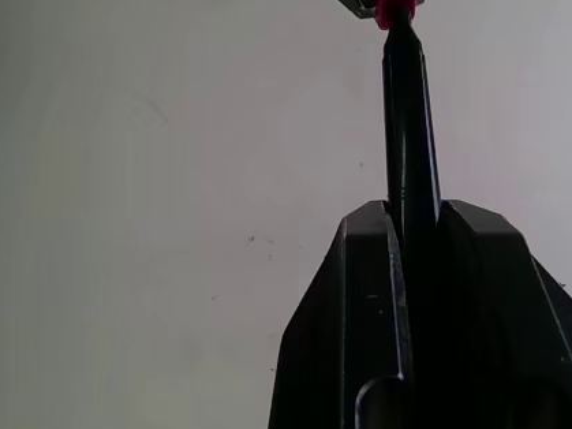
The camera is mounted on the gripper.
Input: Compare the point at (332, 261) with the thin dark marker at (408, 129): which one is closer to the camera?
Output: The point at (332, 261) is closest.
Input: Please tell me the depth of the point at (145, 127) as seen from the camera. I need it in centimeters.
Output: Roughly 24.3 cm from the viewpoint.
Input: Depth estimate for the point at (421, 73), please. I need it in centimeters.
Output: Looks like 10.0 cm.
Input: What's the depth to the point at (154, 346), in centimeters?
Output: Approximately 19.6 cm.
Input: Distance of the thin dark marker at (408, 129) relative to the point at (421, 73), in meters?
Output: Estimated: 0.012 m.
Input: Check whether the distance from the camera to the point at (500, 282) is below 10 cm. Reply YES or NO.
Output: YES
